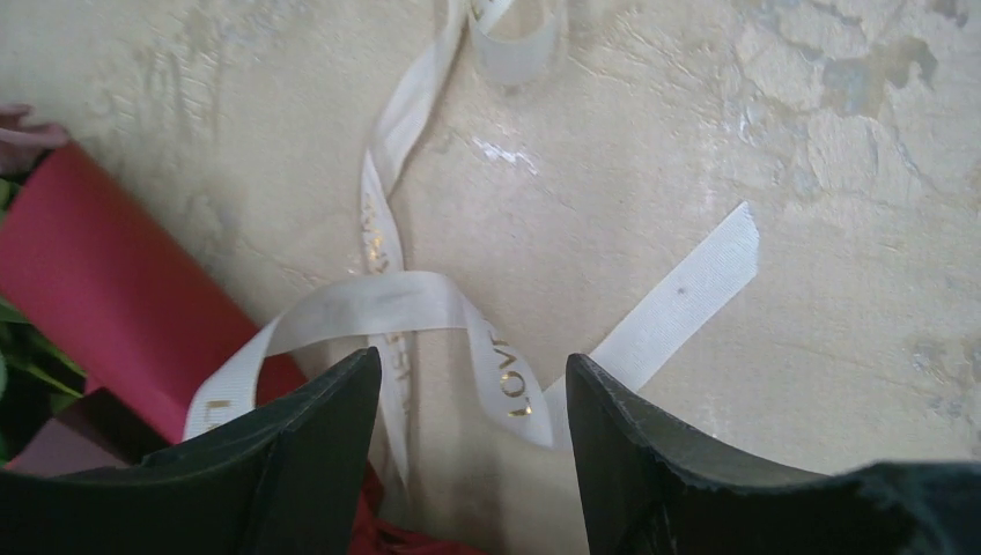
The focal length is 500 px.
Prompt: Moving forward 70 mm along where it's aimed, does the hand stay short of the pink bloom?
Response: yes

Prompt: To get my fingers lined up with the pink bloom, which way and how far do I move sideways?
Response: left by 178 mm

